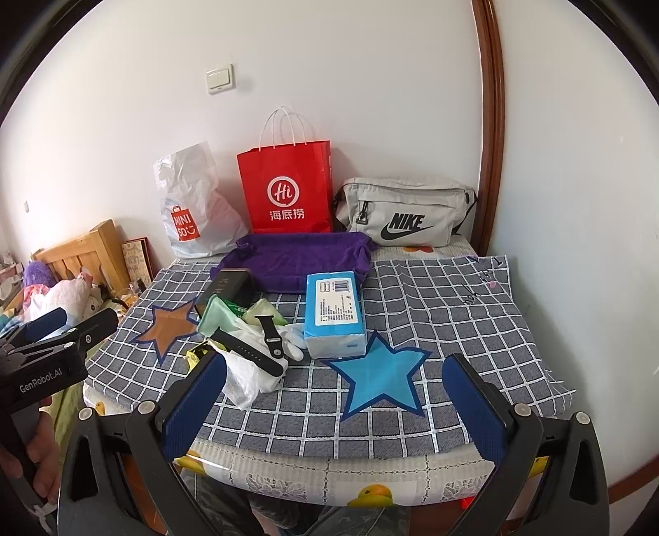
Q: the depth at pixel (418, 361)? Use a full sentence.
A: The range from the camera to pixel (418, 361) is 0.363 meters.
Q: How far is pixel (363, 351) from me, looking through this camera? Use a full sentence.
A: Pixel (363, 351) has a depth from the camera of 0.388 meters.
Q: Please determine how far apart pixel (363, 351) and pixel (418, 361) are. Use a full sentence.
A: In the real scene, pixel (363, 351) and pixel (418, 361) are separated by 0.087 meters, point to point.
